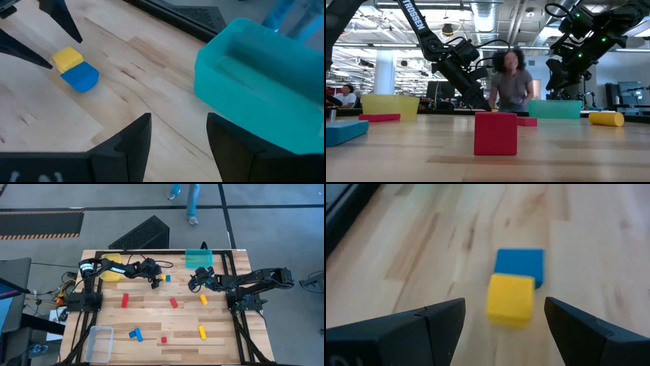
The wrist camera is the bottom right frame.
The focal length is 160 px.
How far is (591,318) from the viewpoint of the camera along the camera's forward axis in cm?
7.4

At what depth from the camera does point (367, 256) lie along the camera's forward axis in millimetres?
170

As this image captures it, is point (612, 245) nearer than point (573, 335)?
No

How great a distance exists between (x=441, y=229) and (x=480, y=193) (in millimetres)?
70

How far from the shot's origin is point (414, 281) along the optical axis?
0.152 meters

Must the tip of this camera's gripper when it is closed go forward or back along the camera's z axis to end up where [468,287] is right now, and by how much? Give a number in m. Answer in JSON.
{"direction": "forward", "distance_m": 0.035}

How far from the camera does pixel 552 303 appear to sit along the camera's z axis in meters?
0.094

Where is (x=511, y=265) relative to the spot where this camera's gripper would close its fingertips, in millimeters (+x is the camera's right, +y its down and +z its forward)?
(7, -28, 18)

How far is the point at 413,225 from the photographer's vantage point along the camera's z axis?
18.6cm

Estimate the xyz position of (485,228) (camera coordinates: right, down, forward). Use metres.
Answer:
(-0.004, -0.052, 0.175)

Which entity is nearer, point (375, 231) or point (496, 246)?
point (496, 246)

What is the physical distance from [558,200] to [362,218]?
0.774 feet

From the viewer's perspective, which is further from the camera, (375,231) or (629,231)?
(375,231)

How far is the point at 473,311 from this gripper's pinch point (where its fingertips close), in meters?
0.036

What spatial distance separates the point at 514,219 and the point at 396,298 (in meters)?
0.141

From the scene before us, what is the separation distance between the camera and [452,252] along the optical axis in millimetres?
164

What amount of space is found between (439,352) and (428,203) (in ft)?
0.617

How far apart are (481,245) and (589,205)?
0.127m

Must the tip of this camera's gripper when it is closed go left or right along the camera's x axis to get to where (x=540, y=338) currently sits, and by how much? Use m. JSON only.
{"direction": "right", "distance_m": 0.028}

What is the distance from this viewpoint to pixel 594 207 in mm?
176

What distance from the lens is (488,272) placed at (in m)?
0.150

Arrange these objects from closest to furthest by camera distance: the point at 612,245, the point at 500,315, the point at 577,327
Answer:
1. the point at 577,327
2. the point at 500,315
3. the point at 612,245

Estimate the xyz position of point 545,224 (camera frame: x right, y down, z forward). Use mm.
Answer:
(58, -55, 170)

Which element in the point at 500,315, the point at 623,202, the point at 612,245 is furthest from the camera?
the point at 623,202

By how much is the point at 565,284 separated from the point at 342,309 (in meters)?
0.197

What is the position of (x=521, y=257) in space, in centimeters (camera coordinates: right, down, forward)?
(2.6, -1.5, 13.1)

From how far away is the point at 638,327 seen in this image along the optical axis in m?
0.119
